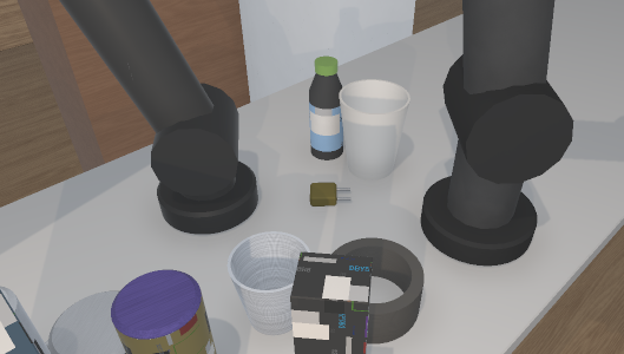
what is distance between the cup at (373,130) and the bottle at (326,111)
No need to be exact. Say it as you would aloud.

eight centimetres

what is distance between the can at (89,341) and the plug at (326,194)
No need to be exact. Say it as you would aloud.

thirty-one centimetres

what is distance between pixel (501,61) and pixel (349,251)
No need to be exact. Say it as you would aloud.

twenty-four centimetres

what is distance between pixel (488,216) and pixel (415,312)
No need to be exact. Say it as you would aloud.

fourteen centimetres

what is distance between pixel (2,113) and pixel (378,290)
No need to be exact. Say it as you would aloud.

two hundred forty-nine centimetres

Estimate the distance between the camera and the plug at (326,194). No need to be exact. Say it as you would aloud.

sixty-seven centimetres

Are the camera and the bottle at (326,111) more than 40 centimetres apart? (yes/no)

yes

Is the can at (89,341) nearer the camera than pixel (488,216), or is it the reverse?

the can at (89,341)

